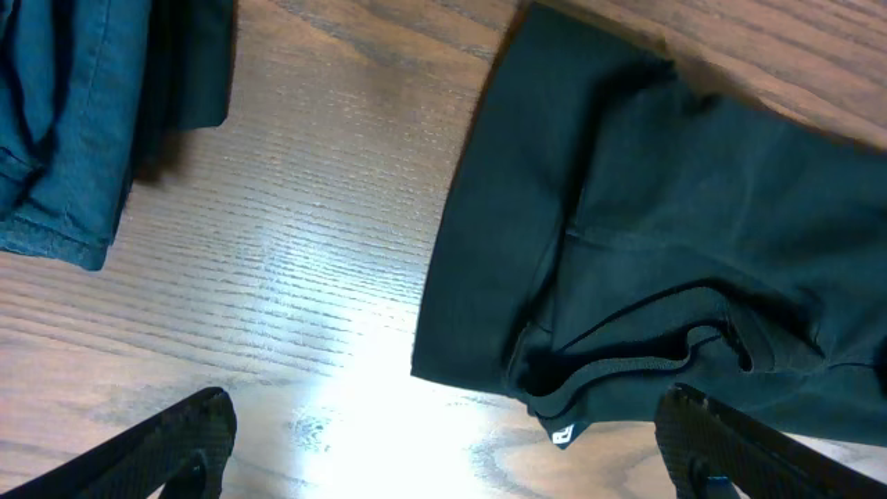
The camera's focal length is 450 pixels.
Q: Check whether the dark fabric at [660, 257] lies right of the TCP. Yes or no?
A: Yes.
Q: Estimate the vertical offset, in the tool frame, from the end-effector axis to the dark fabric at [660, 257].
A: 4.3 cm down.
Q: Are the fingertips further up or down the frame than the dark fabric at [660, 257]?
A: Down.
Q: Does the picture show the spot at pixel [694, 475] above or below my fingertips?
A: Below.
